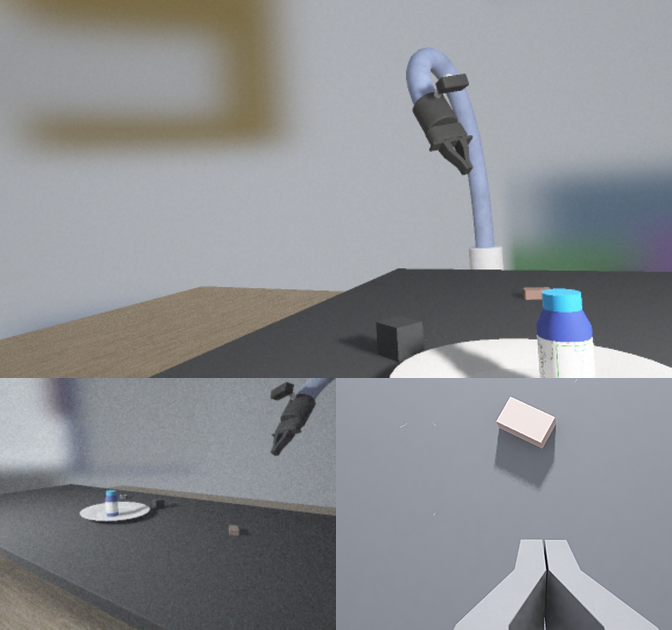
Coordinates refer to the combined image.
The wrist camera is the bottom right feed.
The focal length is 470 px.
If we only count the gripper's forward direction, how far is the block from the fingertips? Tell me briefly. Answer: Around 9.5 inches forward.
